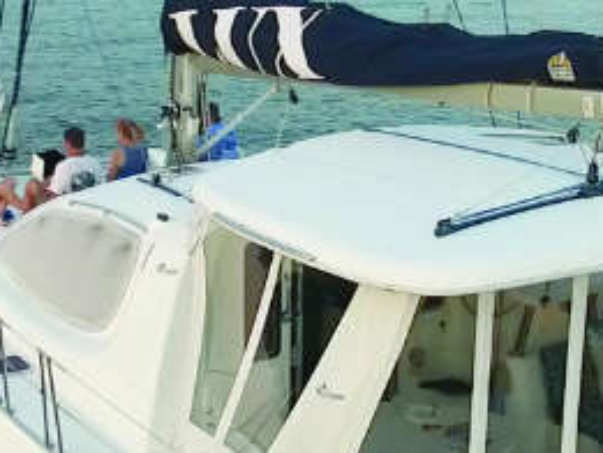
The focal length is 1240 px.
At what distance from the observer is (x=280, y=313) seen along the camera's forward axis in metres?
6.01

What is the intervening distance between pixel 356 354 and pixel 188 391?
1.41 m

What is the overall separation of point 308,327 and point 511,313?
1064 mm

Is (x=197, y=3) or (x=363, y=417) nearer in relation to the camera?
(x=363, y=417)

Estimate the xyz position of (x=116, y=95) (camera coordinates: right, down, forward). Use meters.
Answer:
(-3.55, -2.51, 24.12)

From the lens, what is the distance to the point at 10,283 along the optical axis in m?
8.24

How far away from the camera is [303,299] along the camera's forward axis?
591 centimetres

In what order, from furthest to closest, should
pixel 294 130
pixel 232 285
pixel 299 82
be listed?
pixel 294 130
pixel 299 82
pixel 232 285

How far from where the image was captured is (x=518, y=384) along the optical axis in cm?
540

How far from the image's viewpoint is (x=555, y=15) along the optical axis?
104 feet

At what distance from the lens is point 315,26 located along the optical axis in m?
7.27

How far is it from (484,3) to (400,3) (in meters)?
2.28

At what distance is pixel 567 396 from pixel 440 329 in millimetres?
649

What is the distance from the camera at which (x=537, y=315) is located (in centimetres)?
537

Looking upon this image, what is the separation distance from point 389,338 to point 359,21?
2507 millimetres

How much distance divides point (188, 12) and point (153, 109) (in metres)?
15.0

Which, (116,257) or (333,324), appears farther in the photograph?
(116,257)

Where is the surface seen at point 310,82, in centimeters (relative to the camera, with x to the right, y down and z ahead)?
(6, -85, 732)

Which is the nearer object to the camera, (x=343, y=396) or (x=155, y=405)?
(x=343, y=396)

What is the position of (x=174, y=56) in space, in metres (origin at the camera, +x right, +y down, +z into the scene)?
(-0.90, -1.21, 8.92)

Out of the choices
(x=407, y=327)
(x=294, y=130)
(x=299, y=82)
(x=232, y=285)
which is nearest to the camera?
(x=407, y=327)

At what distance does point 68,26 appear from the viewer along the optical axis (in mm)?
31262

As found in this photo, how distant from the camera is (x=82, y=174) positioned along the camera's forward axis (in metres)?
9.73
